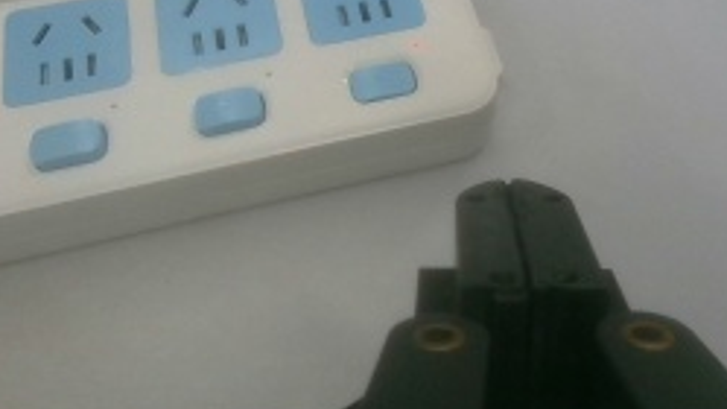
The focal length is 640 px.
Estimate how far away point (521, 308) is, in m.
0.081
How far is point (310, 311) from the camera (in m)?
0.179
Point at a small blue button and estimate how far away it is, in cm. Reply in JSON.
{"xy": [232, 109], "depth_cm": 16.8}
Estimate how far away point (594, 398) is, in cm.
7.6
